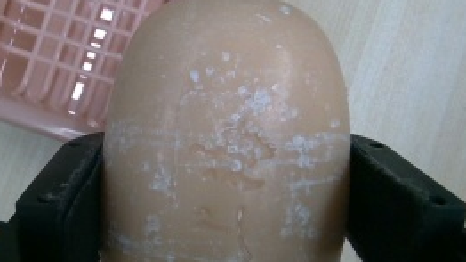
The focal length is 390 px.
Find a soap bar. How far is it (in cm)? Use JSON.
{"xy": [226, 145], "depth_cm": 7.3}
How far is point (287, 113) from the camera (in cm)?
7.4
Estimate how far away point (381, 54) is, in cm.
16.4
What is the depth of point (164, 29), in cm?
8.0
